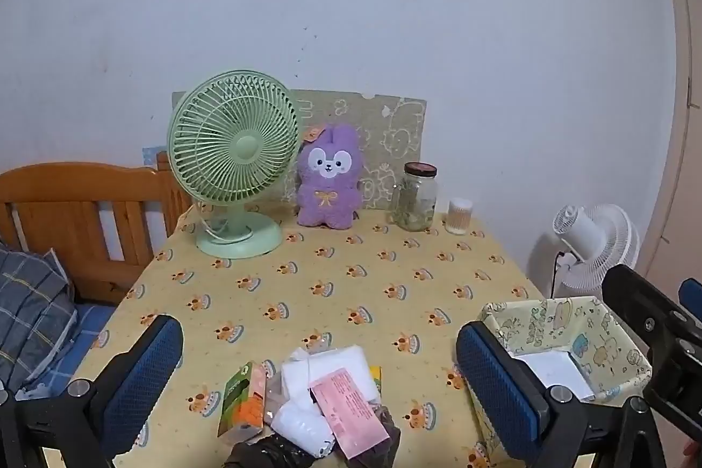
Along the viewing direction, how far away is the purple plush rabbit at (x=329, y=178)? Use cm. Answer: Around 66.9cm
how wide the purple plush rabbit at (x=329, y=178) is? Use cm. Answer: Around 12.5cm
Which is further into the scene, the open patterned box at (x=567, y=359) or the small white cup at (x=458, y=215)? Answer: The small white cup
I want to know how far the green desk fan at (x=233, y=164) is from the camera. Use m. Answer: Around 0.464m
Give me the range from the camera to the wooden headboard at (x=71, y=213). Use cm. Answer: Around 76.2cm
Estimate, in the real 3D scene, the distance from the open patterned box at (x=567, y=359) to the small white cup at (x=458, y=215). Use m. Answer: Around 0.414m
